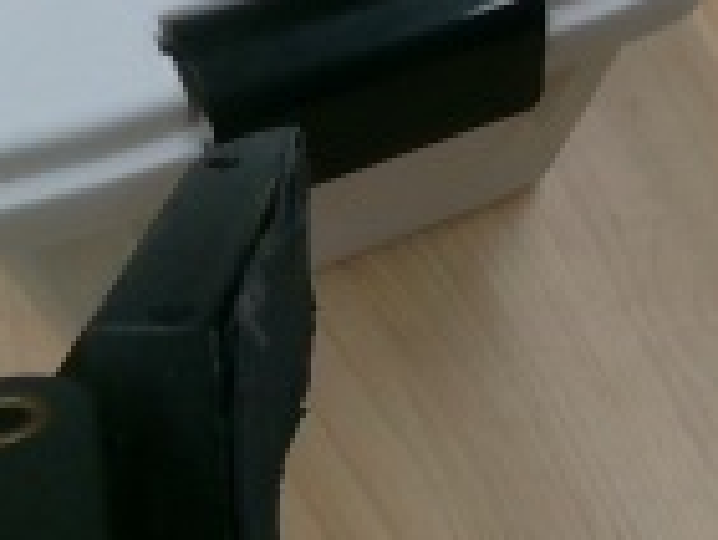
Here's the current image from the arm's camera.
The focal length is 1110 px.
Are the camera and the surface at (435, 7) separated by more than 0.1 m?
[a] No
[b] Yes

b

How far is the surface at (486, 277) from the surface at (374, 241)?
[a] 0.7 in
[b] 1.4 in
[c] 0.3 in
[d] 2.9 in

b

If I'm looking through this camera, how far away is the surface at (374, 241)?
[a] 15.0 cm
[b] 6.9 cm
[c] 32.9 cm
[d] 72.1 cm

c

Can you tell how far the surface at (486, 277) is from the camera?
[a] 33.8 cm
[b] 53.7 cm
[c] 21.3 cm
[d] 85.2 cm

a

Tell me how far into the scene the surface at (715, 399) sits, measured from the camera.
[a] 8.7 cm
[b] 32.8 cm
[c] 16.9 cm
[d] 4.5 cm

b

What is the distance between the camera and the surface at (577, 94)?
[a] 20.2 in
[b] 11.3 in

b

